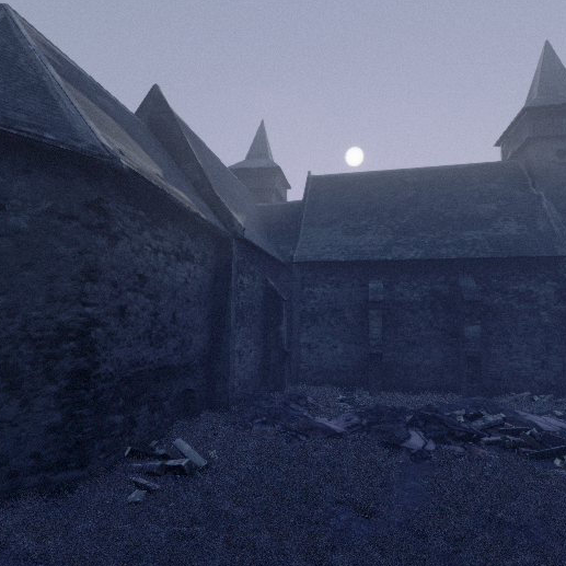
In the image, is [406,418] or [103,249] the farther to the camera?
[406,418]

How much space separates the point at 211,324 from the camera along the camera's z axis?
43.7ft

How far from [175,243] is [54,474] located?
6413 millimetres

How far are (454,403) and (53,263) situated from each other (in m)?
13.6

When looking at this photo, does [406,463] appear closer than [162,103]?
Yes

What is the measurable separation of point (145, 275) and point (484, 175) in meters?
19.8

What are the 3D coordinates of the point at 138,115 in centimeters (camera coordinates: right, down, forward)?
(-619, -718, 1537)

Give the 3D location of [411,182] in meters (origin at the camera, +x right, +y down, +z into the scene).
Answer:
(7.78, -6.08, 21.23)

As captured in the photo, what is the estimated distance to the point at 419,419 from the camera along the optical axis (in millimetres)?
11292

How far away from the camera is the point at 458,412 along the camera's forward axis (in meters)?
11.9

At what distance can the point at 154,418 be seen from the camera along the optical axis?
9675 millimetres

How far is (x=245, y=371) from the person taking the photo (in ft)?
48.1

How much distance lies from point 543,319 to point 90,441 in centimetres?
1848

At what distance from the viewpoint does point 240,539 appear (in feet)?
17.8

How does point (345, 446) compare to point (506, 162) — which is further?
point (506, 162)

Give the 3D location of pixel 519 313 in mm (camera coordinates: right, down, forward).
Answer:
(11212, 1468, 16329)

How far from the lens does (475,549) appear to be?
17.2 ft

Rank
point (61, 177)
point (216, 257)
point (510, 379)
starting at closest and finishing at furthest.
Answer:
point (61, 177), point (216, 257), point (510, 379)

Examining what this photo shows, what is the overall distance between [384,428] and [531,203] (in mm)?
15165

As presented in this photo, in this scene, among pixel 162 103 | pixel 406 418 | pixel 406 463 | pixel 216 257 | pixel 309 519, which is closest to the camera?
pixel 309 519

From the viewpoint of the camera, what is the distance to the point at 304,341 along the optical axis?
1874 cm

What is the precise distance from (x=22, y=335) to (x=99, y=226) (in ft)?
8.68

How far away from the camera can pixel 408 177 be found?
2151 cm
